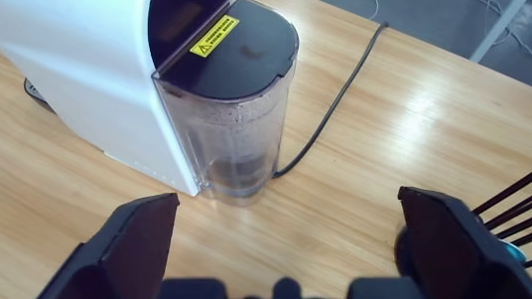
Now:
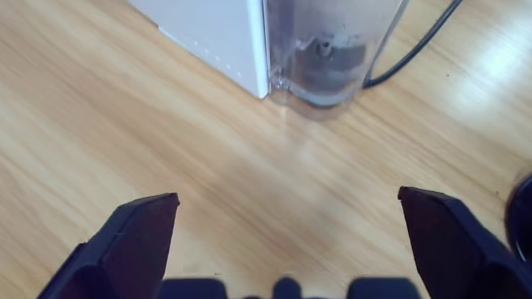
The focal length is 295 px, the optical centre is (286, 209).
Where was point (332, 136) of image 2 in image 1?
[255, 217]
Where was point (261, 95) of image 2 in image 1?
[193, 194]
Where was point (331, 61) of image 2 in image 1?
[236, 170]
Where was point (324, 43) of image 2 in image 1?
[227, 161]
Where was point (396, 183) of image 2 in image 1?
[309, 246]
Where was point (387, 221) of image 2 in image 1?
[307, 277]
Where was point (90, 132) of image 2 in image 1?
[47, 244]
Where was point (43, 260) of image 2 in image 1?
out of view
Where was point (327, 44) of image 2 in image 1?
[230, 161]
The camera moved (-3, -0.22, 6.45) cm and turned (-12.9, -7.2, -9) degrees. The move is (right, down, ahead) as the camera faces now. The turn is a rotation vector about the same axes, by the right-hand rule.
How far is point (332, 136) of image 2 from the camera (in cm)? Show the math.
Same point in image 1: (255, 217)
Lens distortion: small
With the camera's turn undone = (255, 217) rotated by (12.9, 7.2, 9) degrees = (296, 148)
Disparity in x = 296 - 332 = -36 px
Pixels from centre = 296 - 286 = 10 px
Depth = (focal length * move right - pixels from centre * move ahead) / disparity = (295 * (-3) - 10 * 6.45) / (-36) = (-885 - 64.5) / (-36) = -949.5 / (-36) = 26.4 cm
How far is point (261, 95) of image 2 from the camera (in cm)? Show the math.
Same point in image 1: (193, 194)
Lens distortion: small
With the camera's turn undone = (193, 194) rotated by (12.9, 7.2, 9) degrees = (238, 115)
Disparity in x = 238 - 261 = -23 px
Pixels from centre = 238 - 286 = -48 px
Depth = (focal length * move right - pixels from centre * move ahead) / disparity = (295 * (-3) - (-48) * 6.45) / (-23) = (-885 - (-309.6)) / (-23) = -575.4 / (-23) = 25.0 cm
